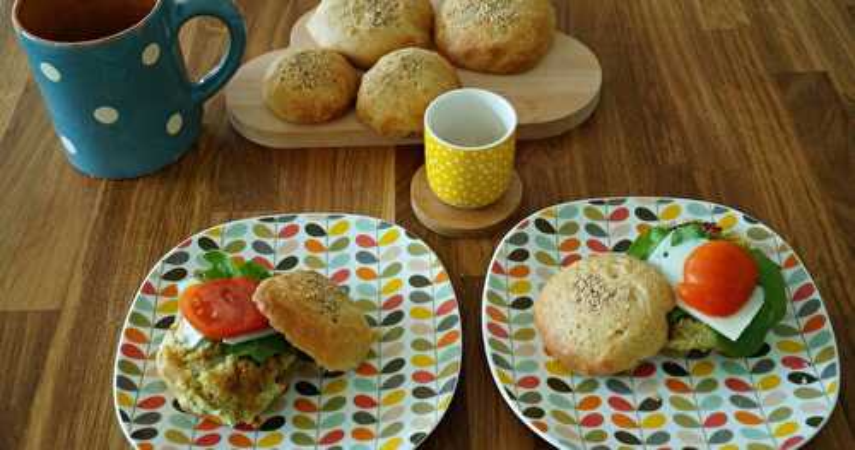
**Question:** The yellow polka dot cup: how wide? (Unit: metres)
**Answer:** 0.063

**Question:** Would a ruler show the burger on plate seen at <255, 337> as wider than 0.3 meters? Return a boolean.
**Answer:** False

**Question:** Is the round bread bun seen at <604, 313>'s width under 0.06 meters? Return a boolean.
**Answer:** False

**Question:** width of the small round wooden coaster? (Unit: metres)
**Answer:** 0.073

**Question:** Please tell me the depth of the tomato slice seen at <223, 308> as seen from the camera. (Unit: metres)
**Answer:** 0.815

